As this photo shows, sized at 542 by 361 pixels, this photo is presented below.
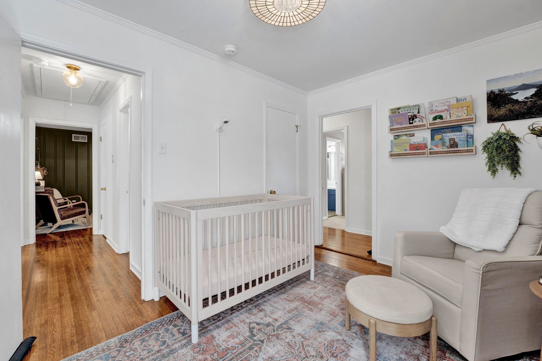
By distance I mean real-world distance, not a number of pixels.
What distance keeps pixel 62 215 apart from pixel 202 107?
12.8ft

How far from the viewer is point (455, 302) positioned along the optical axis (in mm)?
1424

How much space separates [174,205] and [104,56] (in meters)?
1.26

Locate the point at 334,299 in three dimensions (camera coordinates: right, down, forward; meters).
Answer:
(0.54, 1.02, 2.07)

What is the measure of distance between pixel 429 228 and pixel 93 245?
450cm

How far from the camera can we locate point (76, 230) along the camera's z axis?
464 centimetres

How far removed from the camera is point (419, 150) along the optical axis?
8.52 ft

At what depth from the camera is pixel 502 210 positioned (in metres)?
1.73

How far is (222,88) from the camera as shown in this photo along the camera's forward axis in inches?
104

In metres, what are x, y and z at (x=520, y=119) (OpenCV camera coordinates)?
(2.13, -0.52, 2.07)

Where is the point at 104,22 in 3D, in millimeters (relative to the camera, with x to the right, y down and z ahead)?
(-1278, -1211, 1858)

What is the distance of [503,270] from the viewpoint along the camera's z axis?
1272 mm

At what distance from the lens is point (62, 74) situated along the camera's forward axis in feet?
9.80

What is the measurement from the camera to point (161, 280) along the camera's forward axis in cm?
203

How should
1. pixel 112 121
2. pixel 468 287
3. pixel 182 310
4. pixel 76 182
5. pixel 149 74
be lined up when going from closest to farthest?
1. pixel 468 287
2. pixel 182 310
3. pixel 149 74
4. pixel 112 121
5. pixel 76 182

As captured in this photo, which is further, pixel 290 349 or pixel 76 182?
pixel 76 182

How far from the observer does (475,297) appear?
4.20 feet

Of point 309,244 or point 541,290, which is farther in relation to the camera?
point 309,244

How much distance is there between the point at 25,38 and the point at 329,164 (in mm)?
6349

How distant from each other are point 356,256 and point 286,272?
1.35m

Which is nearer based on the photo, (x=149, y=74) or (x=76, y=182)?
(x=149, y=74)

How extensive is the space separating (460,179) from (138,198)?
327 cm

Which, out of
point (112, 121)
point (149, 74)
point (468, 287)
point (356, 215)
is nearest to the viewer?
point (468, 287)
